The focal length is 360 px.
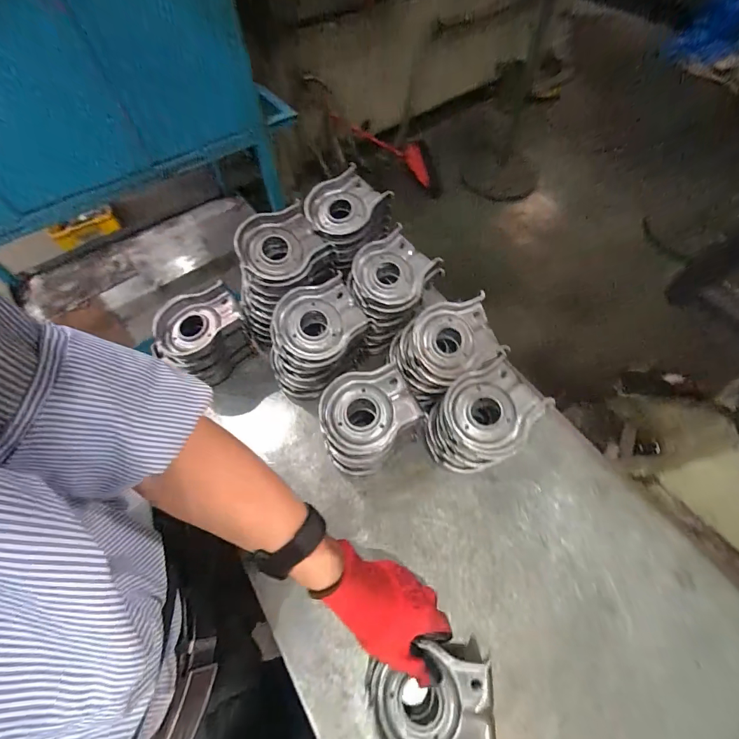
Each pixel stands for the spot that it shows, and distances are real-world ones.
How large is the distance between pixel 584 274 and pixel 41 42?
1.979 meters

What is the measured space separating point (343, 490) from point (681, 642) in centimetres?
43.7

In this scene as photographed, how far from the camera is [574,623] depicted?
43.9 cm

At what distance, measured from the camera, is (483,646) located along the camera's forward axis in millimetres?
424

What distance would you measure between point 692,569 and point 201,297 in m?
0.765

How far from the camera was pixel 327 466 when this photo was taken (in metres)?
0.528

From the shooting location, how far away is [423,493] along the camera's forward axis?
0.508 meters

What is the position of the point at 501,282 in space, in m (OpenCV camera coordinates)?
(0.744, -0.493, 2.035)

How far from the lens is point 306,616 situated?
0.441 metres

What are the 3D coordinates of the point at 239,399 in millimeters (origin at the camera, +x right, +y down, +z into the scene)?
(-214, 50, 595)

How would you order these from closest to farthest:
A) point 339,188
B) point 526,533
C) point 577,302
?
point 526,533 → point 339,188 → point 577,302

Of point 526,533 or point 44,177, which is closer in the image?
point 526,533

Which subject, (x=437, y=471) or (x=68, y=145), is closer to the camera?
(x=437, y=471)

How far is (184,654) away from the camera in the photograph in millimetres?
305

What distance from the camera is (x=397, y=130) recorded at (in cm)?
191.7

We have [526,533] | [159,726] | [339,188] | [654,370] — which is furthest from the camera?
[654,370]

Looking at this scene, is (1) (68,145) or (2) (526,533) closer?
(2) (526,533)

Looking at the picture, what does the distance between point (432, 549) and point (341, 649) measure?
15.6 centimetres

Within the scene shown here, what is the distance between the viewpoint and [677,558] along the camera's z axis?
1.532ft

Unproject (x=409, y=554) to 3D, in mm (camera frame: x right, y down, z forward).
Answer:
(52, 241, 469)

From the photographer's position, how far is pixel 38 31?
0.683 meters

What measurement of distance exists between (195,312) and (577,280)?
1822 mm

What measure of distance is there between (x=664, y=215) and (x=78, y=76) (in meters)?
1.881
